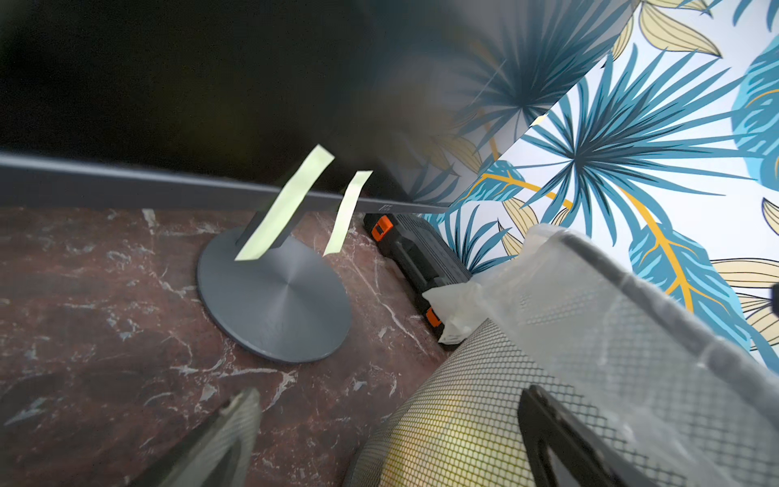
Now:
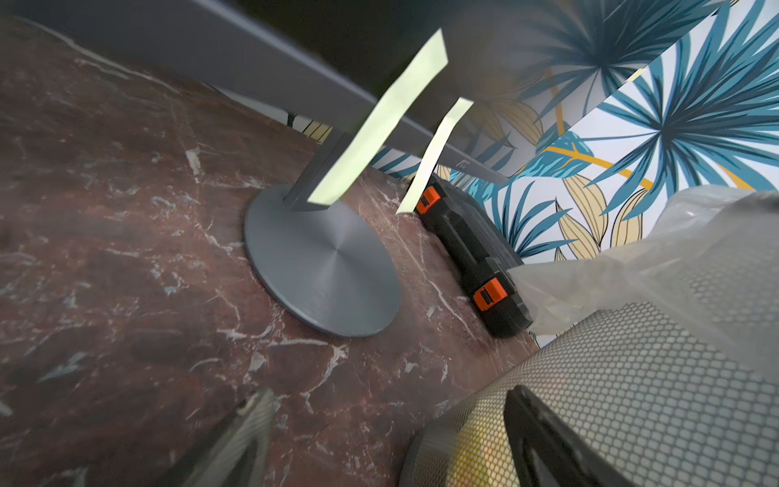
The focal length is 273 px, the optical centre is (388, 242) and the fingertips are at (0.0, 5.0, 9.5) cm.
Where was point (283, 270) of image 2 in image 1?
[235, 307]
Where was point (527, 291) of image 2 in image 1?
[438, 311]
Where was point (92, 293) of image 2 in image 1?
[51, 344]
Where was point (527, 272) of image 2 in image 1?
[435, 294]
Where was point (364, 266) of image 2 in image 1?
[315, 297]
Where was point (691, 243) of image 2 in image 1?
[519, 269]
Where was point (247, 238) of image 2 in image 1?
[200, 282]
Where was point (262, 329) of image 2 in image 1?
[214, 362]
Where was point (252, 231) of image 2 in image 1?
[205, 275]
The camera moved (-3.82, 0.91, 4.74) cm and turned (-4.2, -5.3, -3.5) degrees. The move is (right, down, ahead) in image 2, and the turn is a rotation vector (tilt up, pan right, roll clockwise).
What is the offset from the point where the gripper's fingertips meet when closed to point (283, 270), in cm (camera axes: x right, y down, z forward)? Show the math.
Same point in image 1: (235, 307)
Lens distortion: small, but non-square pixels can throw off triangulation
Estimated depth ≈ 24.8 cm
Right of the camera = (x − centre x) × depth ÷ focal length = (283 − 388) × 24.8 ÷ 273 = -9.5 cm
Down from the camera = (y − centre y) × depth ÷ focal length = (270 − 242) × 24.8 ÷ 273 = 2.5 cm
Offset = (right, down, depth) − fingertips = (-9.5, 2.5, 24.8) − (0.0, 5.0, 9.5) = (-9.5, -2.5, 15.3) cm
Is that point where the fingertips would close? no
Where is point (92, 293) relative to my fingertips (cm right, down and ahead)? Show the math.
Same point in image 1: (51, 344)
Lens distortion: small
Without the rotation = (51, 344) rotated by (4.2, 5.3, 3.5) degrees = (110, 296)
Parallax in x = 110 − 92 = 18 px
Pixels from centre = 110 − 388 = -278 px
Depth = (focal length × move right − pixels from centre × move ahead) ÷ parallax = (273 × (-3.82) − (-278) × 4.74) ÷ 18 = (-1042.86 − (-1317.72)) ÷ 18 = 274.86 ÷ 18 = 15.3 cm
Right of the camera ≈ -16.7 cm
Down from the camera ≈ 2.6 cm
Offset = (right, down, depth) − fingertips = (-16.7, 2.6, 15.3) − (0.0, 5.0, 9.5) = (-16.7, -2.4, 5.8) cm
Is that point where the fingertips would close? no
